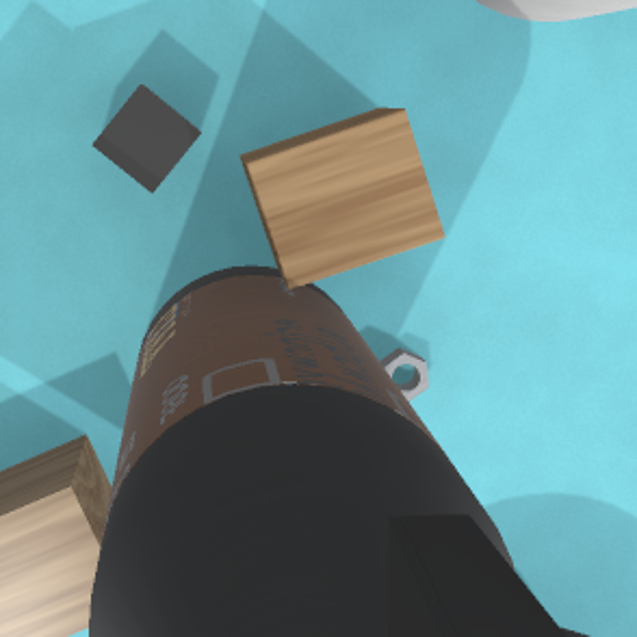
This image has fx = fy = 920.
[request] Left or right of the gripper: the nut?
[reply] Right for the nut.
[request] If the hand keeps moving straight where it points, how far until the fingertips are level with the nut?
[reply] 6.9 inches forward.
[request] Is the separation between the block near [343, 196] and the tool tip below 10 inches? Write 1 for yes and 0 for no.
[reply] 1
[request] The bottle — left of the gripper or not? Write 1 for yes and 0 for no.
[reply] 0
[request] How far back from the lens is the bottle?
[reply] I'd say 4.9 inches.
